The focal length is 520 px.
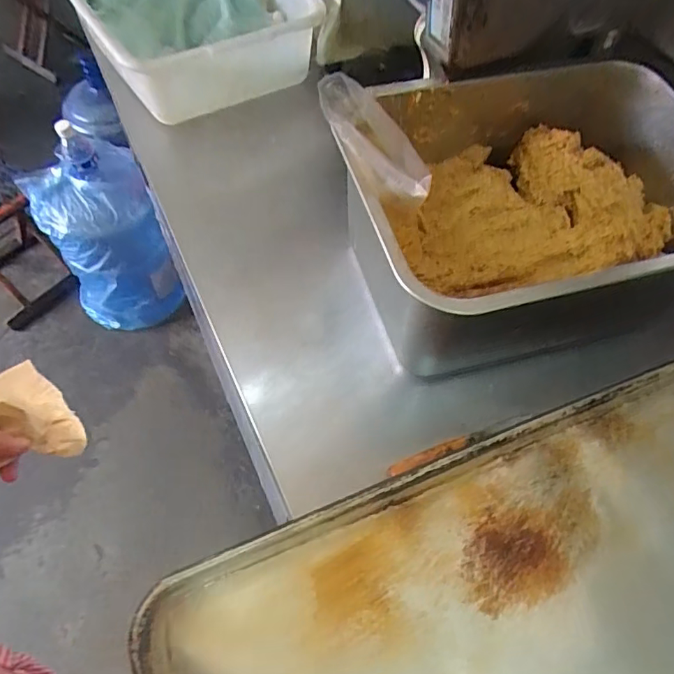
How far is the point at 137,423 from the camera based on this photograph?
53.81 inches

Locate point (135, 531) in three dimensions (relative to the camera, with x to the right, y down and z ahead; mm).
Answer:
(-475, 459, 1188)

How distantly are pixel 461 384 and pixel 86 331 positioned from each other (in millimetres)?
1265

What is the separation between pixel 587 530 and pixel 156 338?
50.36 inches

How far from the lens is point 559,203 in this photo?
54.2 centimetres

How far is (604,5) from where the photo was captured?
0.571 metres

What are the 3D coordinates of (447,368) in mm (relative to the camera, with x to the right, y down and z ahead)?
(109, 32, 507)

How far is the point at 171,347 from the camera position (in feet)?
4.759

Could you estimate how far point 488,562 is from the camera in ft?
1.206

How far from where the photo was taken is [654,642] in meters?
0.345

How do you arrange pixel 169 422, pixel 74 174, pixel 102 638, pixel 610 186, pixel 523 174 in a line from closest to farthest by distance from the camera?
pixel 610 186, pixel 523 174, pixel 102 638, pixel 74 174, pixel 169 422

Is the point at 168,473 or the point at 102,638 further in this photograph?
the point at 168,473

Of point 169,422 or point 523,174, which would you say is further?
point 169,422

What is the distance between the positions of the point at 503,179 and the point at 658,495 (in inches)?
13.85

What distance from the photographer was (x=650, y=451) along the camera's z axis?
422 mm

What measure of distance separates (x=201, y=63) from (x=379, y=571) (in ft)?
1.968

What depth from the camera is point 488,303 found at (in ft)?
1.234

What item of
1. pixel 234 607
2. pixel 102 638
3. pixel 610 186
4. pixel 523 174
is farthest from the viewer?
pixel 102 638

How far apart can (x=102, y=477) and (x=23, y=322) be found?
0.526m

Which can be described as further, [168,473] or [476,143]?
[168,473]

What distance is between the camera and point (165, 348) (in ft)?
4.763

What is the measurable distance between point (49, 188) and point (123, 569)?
86.0 cm

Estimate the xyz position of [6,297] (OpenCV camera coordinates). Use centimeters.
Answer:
(-91.8, -10.5, 146.6)
